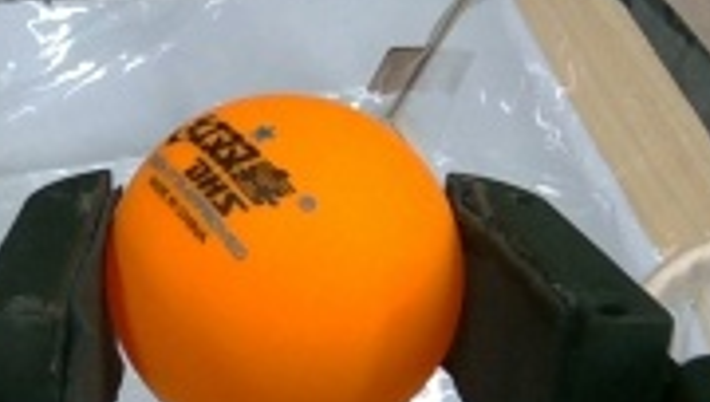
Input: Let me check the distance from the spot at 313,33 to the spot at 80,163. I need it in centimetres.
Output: Approximately 14 centimetres.
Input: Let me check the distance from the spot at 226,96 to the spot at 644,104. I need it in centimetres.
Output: Approximately 23 centimetres.
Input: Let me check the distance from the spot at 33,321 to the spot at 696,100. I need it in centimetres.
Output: Approximately 47 centimetres.
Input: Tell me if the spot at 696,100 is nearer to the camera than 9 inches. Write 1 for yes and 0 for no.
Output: 0
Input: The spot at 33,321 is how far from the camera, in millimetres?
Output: Approximately 68 millimetres.
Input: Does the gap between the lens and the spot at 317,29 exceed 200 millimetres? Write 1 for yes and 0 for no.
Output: 1
